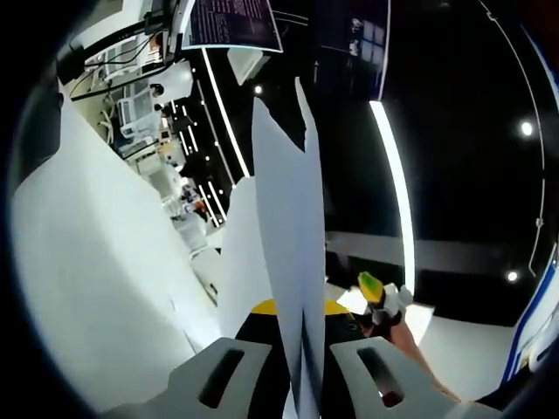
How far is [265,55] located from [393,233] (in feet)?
10.429

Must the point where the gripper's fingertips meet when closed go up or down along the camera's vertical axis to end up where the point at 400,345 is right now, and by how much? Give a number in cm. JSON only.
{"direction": "down", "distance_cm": 17.2}

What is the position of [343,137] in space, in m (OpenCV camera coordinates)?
(0.642, -0.945, 2.251)

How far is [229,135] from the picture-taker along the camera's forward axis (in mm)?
4211

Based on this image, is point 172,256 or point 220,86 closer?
point 172,256

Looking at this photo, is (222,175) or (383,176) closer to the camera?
(383,176)

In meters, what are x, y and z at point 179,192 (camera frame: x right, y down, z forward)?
(-1.540, -0.224, 2.119)

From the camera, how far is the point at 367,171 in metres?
2.248

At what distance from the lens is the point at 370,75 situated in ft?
1.608

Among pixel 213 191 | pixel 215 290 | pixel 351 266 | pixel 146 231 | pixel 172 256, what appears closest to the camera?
pixel 146 231

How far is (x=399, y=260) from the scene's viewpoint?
2404 millimetres

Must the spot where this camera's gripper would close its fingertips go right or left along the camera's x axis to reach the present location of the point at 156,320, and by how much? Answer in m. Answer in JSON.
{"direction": "left", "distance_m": 0.130}

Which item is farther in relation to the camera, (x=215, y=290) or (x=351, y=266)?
(x=351, y=266)

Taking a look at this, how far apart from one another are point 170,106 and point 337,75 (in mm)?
6790

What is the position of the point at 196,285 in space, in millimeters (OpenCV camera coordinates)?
(-321, 249, 503)

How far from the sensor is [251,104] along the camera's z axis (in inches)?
122.14

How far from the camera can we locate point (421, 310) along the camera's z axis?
2038mm

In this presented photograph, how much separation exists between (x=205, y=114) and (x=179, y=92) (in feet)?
4.749

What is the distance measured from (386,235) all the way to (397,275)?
2.552 feet

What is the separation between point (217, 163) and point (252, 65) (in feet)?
12.560

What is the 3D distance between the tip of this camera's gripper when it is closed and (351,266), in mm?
3466

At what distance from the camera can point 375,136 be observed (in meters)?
1.945

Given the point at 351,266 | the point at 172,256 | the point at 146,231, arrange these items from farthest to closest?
1. the point at 351,266
2. the point at 172,256
3. the point at 146,231

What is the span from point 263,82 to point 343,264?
365.0 cm

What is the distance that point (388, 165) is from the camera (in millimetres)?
2000

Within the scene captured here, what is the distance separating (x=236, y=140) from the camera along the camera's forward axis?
389.9cm

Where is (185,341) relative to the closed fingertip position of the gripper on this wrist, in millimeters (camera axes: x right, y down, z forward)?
(-122, 101, 18)
